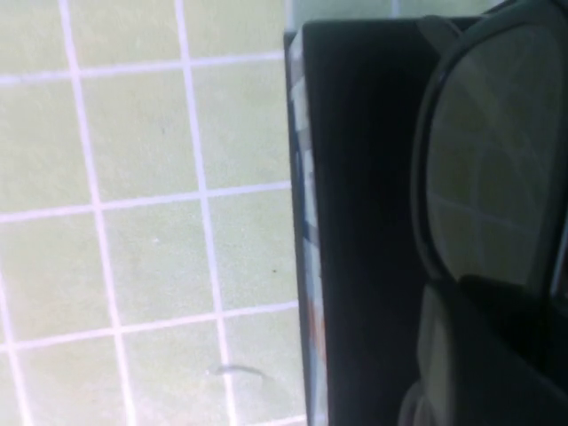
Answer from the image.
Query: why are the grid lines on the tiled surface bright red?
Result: they aren't red, the lines between the tiles are a pale whitish colour.
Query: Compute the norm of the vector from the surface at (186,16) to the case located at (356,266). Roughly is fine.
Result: roughly 11 cm
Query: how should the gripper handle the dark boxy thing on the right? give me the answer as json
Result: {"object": "dark boxy item", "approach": "close in slowly from above", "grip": "hold opposite sides with light, even pressure", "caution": "avoid squeezing hard, since it's unclear what it's made of"}
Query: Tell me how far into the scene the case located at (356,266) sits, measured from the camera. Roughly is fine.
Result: roughly 21 cm
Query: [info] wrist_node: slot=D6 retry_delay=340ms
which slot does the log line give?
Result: slot D6
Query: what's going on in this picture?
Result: it's a close, slightly blurry view of a dark boxy object on a tiled surface with pale grid lines, with a dark-rimmed, see-through looped shape in front of it on the right.
